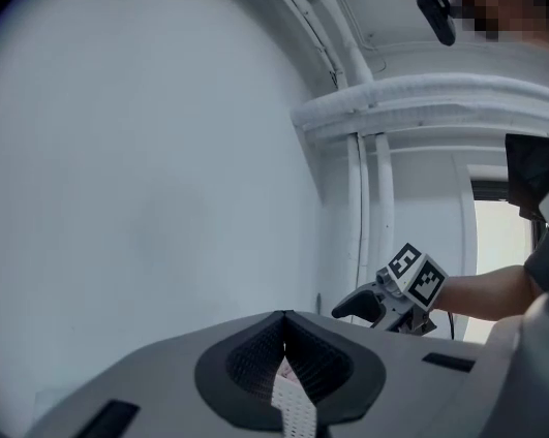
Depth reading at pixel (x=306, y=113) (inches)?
~35.9 in.
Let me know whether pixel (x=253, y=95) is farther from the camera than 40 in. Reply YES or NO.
NO.
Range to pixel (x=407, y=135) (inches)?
~37.2 in.
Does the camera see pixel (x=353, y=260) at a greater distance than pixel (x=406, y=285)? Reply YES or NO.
YES.
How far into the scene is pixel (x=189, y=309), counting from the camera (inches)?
~17.1 in.
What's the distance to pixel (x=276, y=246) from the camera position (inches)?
~31.6 in.
